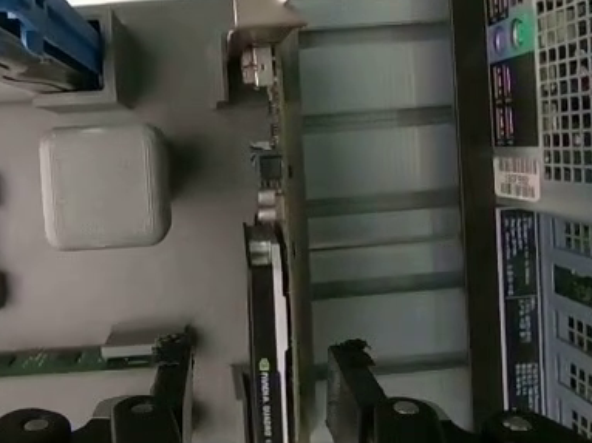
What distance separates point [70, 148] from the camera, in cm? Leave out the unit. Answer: 13.4
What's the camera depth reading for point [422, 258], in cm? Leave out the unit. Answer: 30.0
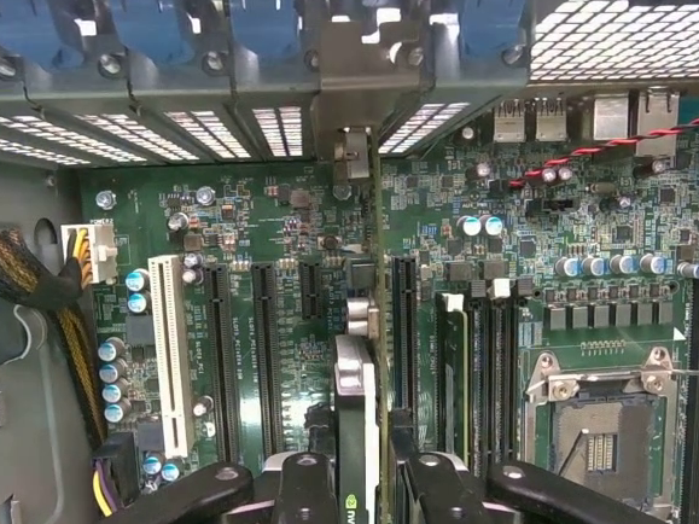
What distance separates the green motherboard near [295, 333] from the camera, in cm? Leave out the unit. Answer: 21.1
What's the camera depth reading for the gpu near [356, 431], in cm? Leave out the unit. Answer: 13.1
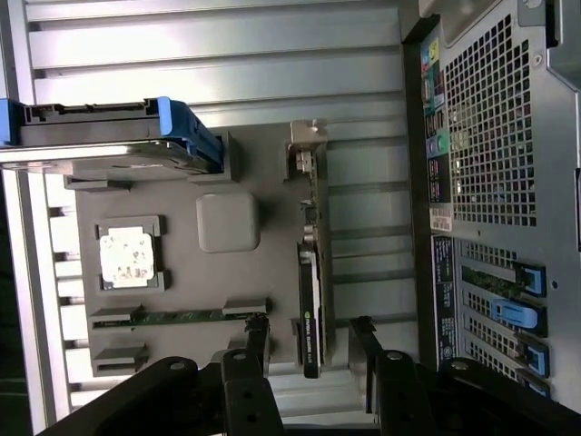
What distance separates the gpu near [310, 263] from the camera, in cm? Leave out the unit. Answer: 23.8
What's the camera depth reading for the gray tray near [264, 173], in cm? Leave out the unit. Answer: 31.0
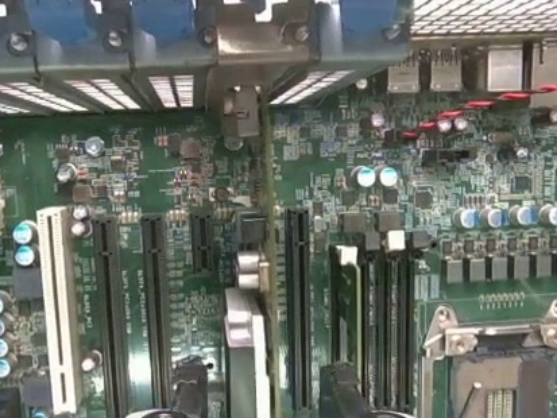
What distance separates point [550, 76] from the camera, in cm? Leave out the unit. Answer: 21.4
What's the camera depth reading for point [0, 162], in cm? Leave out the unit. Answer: 21.2
